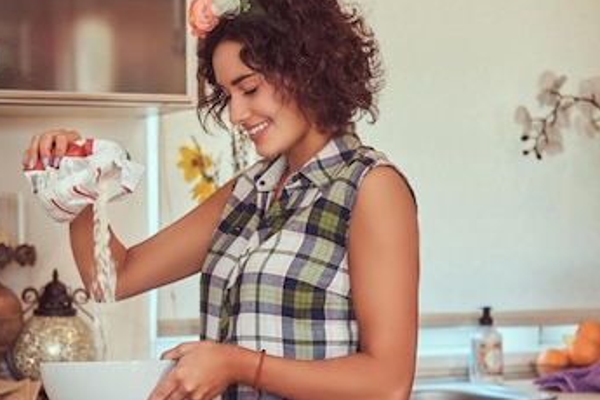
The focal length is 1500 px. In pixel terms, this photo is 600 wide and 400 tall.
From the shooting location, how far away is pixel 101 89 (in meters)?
3.35

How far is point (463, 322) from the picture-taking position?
408 centimetres

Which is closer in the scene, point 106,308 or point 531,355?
point 106,308

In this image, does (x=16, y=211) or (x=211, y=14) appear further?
(x=16, y=211)

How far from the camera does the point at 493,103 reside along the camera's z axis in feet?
13.7

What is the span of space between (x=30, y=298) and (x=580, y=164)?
162cm

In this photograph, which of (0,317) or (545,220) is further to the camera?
(545,220)

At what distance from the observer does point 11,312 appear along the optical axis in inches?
135

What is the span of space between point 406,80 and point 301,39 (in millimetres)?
1821

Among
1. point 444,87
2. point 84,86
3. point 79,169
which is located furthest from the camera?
point 444,87

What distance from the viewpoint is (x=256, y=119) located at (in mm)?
2289

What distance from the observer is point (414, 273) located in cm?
218

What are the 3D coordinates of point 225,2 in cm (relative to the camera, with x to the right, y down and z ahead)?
(-11, -30, 227)

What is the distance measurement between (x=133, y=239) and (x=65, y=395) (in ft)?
5.66

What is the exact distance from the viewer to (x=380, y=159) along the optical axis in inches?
88.6

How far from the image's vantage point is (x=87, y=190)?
228 centimetres

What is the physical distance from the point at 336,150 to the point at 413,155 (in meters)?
1.78

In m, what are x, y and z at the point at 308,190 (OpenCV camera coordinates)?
(0.01, -0.01, 2.29)

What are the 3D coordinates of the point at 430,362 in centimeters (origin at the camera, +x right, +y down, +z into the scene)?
(35, 44, 404)

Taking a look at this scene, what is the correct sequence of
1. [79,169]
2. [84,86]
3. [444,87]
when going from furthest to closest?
[444,87]
[84,86]
[79,169]

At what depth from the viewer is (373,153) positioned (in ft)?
7.48

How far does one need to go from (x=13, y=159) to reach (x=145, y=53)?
1.57 ft

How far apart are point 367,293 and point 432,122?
199cm
